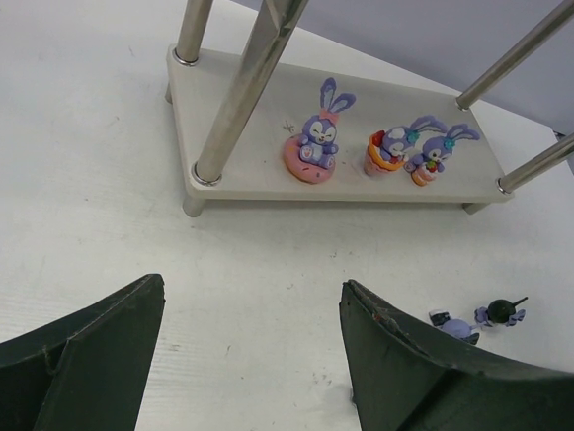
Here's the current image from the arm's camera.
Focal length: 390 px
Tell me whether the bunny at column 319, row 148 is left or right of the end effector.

right

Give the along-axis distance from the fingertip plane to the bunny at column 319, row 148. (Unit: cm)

25.8 cm

